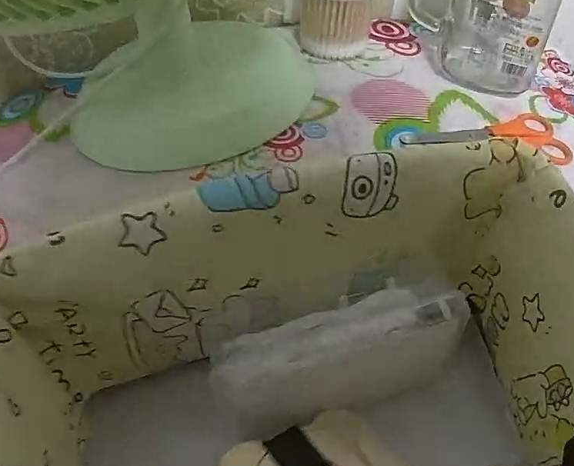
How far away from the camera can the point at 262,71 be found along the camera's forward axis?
1.024 ft

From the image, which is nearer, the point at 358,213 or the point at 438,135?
the point at 358,213

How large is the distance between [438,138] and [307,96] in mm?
92

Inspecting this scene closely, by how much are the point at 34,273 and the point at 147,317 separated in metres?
0.040

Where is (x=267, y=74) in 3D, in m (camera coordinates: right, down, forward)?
(-0.014, -0.109, 0.311)

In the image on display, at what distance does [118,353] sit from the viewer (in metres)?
0.158

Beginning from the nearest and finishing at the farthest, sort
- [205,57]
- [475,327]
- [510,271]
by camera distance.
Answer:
[510,271] < [475,327] < [205,57]

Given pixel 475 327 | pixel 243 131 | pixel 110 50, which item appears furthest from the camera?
pixel 110 50

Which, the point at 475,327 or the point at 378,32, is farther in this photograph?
the point at 378,32

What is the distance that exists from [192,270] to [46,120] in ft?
0.883

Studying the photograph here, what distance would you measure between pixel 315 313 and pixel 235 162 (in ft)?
0.489

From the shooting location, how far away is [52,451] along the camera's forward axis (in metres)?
0.131

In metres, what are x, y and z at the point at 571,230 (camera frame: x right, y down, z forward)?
(0.088, -0.006, 0.129)

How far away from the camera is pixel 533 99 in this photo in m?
0.340

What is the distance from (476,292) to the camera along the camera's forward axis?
0.183 m

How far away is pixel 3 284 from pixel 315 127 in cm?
22.0

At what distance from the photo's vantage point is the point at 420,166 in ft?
0.450

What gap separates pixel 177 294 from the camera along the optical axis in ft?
0.466

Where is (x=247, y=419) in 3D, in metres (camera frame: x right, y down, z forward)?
(-0.014, 0.062, 0.148)

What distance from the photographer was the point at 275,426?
15.5 cm

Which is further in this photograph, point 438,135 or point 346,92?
point 346,92

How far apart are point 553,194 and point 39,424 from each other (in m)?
0.182

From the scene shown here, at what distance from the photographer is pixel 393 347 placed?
14.4cm
